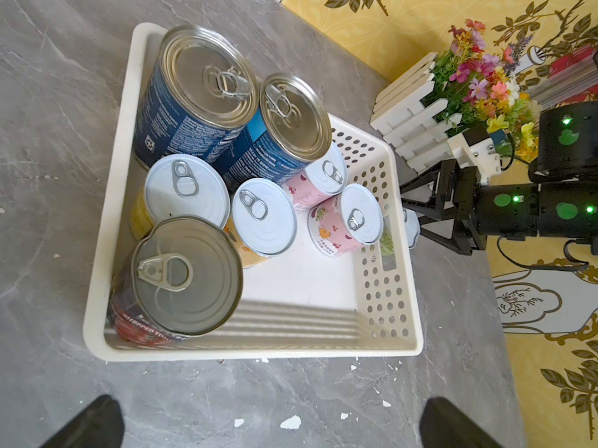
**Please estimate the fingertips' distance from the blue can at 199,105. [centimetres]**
21.1 centimetres

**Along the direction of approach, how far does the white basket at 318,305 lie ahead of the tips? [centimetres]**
25.5 centimetres

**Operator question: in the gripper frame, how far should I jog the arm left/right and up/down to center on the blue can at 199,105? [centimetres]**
5.1 centimetres left, 6.2 centimetres up

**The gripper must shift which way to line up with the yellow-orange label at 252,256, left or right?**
Left

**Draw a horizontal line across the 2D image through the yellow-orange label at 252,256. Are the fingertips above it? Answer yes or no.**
No

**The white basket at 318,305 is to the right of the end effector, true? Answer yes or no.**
Yes

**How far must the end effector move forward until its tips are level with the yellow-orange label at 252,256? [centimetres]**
20.1 centimetres

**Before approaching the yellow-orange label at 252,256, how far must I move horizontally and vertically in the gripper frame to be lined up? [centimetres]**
1.2 centimetres left, 6.7 centimetres down

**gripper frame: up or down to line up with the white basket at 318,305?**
Down

